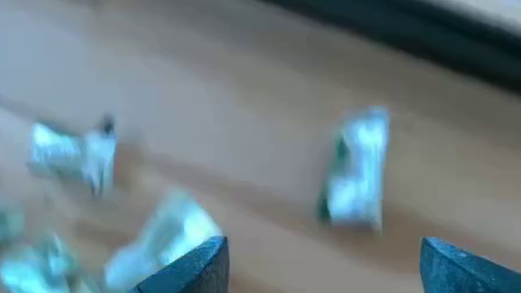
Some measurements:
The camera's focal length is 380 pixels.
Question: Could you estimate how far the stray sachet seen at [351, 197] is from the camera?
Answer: Roughly 17.2 cm

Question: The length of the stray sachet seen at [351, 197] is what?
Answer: Roughly 5.2 cm

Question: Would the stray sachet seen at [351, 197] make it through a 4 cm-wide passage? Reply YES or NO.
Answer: YES

